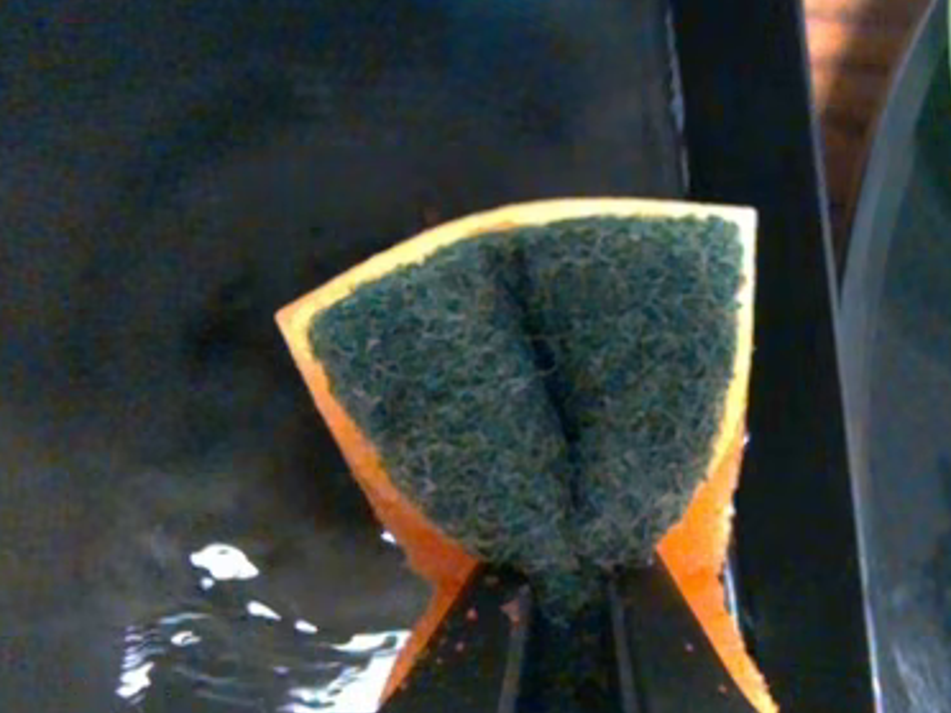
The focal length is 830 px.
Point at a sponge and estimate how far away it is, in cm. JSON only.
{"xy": [522, 353], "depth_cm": 8.4}
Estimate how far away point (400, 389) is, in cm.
8.2
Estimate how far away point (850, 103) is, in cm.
19.1
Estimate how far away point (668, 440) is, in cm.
8.3
